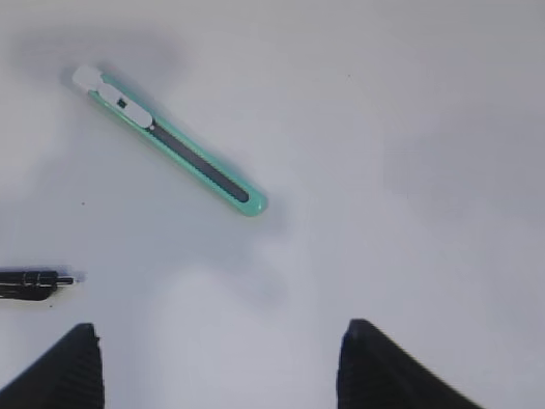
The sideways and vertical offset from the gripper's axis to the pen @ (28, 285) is 9.9 centimeters left and 6.8 centimeters down.
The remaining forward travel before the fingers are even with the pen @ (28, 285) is 14.0 centimeters.
